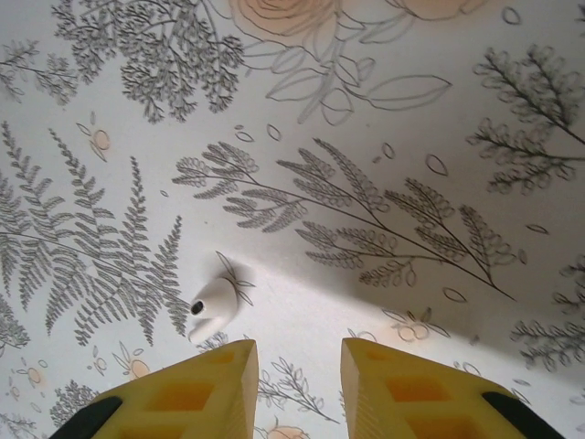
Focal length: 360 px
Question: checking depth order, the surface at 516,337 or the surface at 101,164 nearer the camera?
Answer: the surface at 516,337

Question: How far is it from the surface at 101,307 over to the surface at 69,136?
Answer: roughly 7.4 cm

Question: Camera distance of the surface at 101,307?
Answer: roughly 15.8 cm

